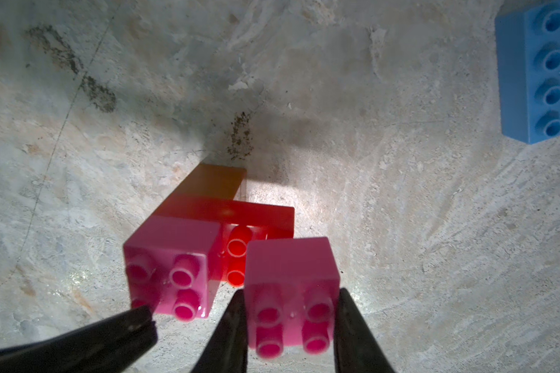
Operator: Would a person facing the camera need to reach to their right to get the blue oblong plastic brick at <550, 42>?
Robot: No
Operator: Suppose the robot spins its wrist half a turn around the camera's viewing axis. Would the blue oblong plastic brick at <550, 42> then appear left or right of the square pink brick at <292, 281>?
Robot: Left
